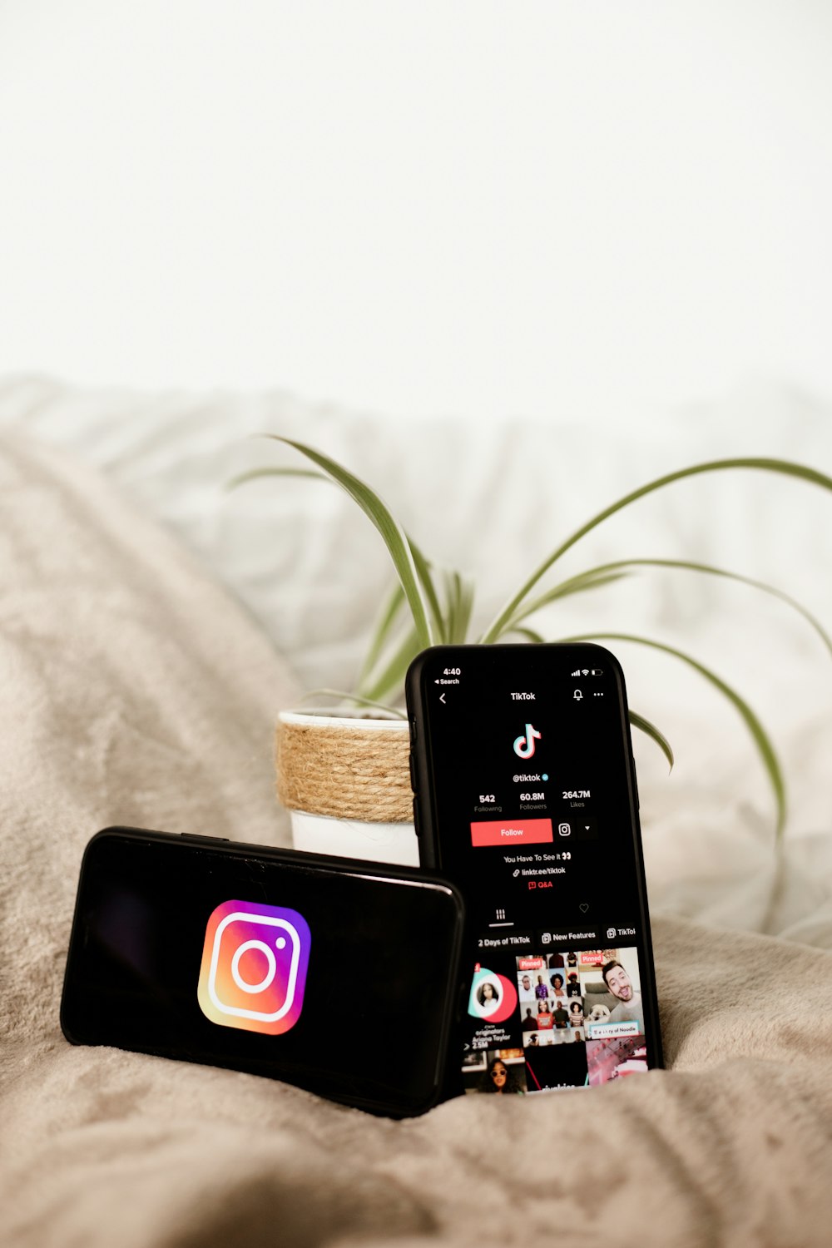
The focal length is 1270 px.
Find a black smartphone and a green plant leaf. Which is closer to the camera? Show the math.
Black smartphone: pixel (537, 858), depth: about 40.3 cm
Green plant leaf: pixel (730, 695), depth: about 52.6 cm
Depths: 40.3 < 52.6
Closer to the camera: black smartphone
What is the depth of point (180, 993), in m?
0.386
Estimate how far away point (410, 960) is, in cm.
36.6
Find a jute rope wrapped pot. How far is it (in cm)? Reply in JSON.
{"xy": [347, 785], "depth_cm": 43.2}
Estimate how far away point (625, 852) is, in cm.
41.1
